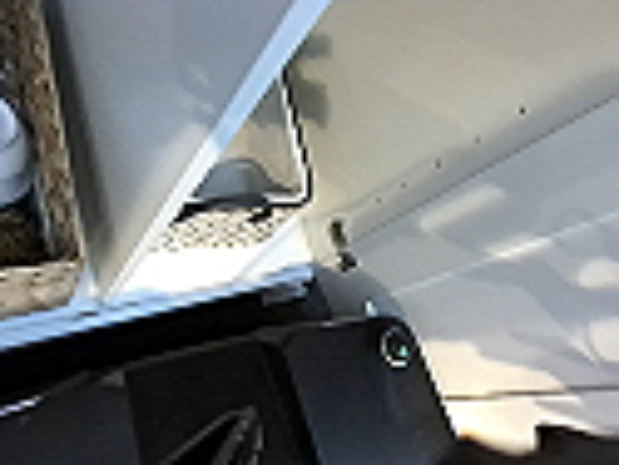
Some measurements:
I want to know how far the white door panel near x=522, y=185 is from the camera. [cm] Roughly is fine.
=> The white door panel near x=522, y=185 is at a depth of 53 cm.
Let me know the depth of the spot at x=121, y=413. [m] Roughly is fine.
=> From the lens, the spot at x=121, y=413 is about 0.45 m away.
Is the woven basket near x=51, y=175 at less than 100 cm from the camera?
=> Yes.
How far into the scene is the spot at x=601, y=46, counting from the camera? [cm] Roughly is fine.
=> The range from the camera to the spot at x=601, y=46 is 43 cm.
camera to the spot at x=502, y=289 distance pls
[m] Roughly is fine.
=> The camera sees the spot at x=502, y=289 at a depth of 0.59 m.
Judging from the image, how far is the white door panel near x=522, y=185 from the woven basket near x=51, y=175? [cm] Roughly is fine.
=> The straight-line distance between the white door panel near x=522, y=185 and the woven basket near x=51, y=175 is 56 cm.
